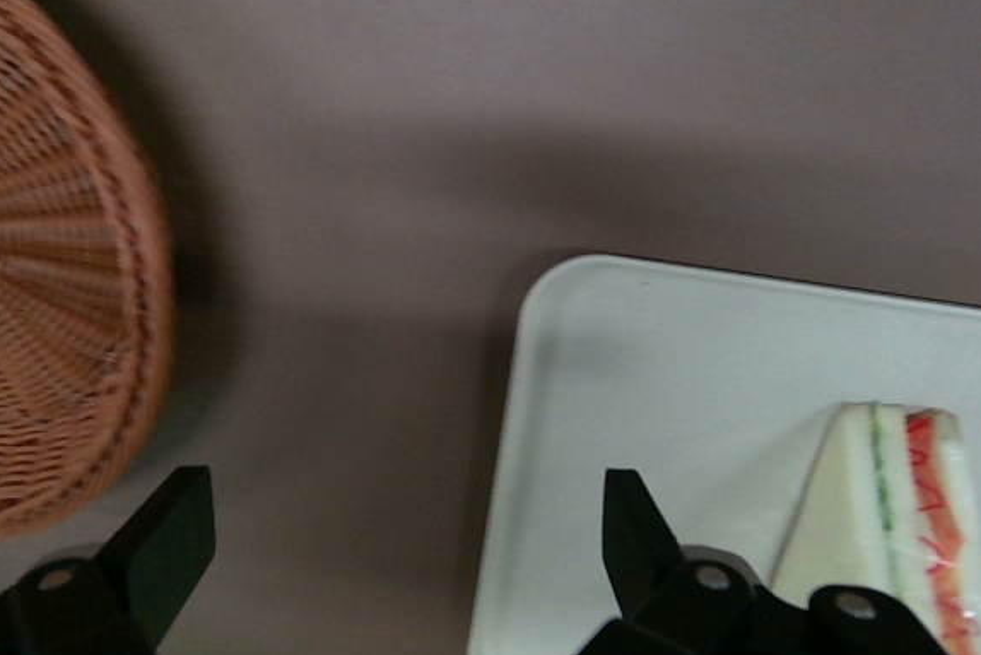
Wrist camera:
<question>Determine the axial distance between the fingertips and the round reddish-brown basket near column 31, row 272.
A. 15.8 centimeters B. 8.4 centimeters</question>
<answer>A. 15.8 centimeters</answer>
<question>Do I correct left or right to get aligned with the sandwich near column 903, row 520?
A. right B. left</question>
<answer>A. right</answer>
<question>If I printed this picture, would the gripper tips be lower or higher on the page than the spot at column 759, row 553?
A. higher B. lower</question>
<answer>A. higher</answer>
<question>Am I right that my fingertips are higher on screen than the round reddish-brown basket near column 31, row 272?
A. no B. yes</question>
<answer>A. no</answer>
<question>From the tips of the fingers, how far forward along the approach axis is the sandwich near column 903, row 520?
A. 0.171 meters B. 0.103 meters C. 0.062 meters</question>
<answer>B. 0.103 meters</answer>
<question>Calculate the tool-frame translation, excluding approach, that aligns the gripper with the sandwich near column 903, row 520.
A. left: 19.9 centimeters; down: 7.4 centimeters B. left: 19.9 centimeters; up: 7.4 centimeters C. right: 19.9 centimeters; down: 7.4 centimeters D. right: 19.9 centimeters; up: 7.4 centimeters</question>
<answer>C. right: 19.9 centimeters; down: 7.4 centimeters</answer>
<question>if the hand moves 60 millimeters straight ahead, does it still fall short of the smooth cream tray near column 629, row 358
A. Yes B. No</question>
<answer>A. Yes</answer>
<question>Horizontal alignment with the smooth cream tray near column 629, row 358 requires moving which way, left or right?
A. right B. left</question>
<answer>A. right</answer>
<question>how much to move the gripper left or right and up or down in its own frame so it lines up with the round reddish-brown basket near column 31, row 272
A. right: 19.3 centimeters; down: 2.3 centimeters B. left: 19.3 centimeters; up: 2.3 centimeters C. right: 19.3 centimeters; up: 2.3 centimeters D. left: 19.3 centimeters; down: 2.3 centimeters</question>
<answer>B. left: 19.3 centimeters; up: 2.3 centimeters</answer>
